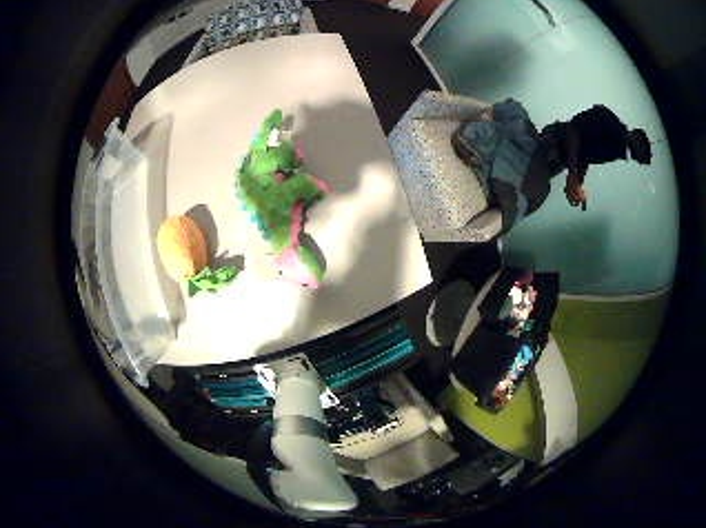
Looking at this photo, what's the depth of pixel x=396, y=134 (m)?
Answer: 0.788 meters
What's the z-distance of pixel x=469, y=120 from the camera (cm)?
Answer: 69.4 centimeters
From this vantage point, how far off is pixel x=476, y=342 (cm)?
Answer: 73.0 centimeters
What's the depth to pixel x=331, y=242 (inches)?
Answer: 11.8 inches
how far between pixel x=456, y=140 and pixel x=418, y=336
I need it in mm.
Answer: 1460 millimeters
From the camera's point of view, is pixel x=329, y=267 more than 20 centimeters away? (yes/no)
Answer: Yes
